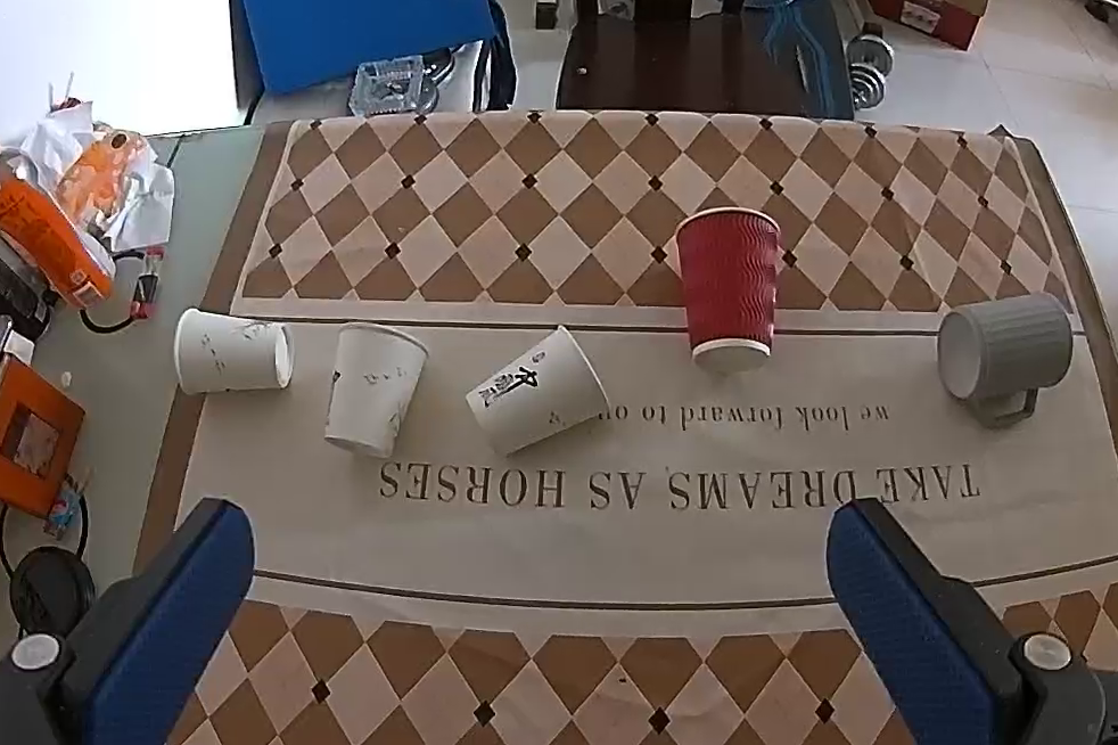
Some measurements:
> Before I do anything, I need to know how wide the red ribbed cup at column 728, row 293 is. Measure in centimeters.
Width-wise, the red ribbed cup at column 728, row 293 comes in at 7.8 cm.
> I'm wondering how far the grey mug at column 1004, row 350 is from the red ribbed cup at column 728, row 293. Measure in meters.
The segment joining the red ribbed cup at column 728, row 293 and the grey mug at column 1004, row 350 has a length of 0.242 m.
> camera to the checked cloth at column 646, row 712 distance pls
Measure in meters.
The checked cloth at column 646, row 712 lies at roughly 0.422 m from the camera.
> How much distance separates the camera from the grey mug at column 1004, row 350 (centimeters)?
From the lens, the grey mug at column 1004, row 350 is about 47.1 cm away.
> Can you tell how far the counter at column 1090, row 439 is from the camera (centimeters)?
Relative to the camera, the counter at column 1090, row 439 sits at a depth of 48.9 cm.
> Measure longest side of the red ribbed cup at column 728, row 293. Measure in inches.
The longest visible dimension of the red ribbed cup at column 728, row 293 is 5.0 in.
